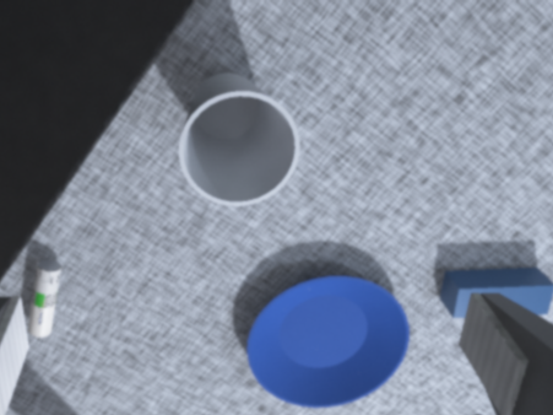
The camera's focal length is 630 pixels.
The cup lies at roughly 496 mm from the camera.
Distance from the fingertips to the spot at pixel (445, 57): 437 mm.
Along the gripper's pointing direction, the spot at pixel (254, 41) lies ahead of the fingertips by 387 mm.
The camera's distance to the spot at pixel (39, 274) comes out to 538 mm.
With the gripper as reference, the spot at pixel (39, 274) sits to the left.
